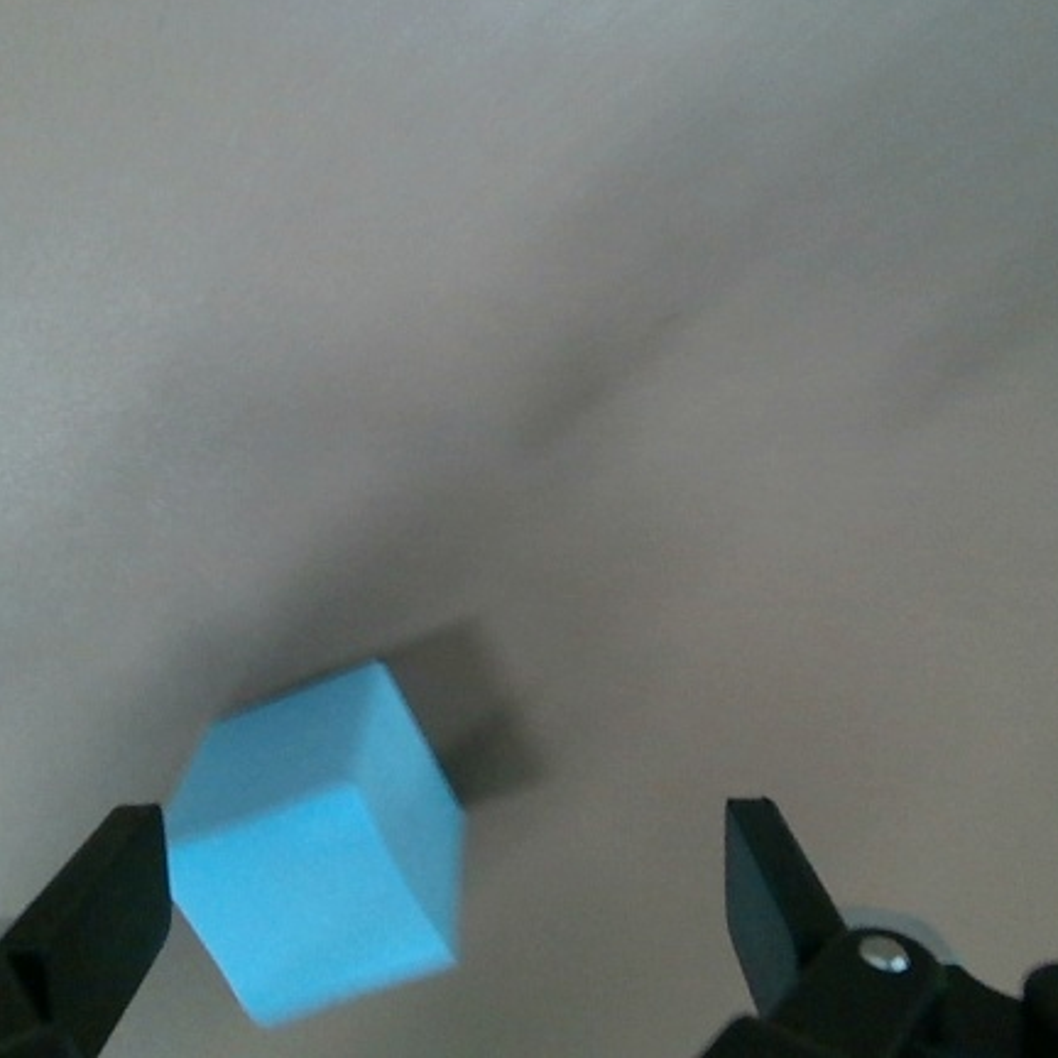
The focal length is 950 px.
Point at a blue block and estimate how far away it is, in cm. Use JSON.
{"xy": [317, 819], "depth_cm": 21.4}
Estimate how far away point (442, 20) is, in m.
0.226
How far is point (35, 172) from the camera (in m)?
0.235
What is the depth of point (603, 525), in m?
0.267
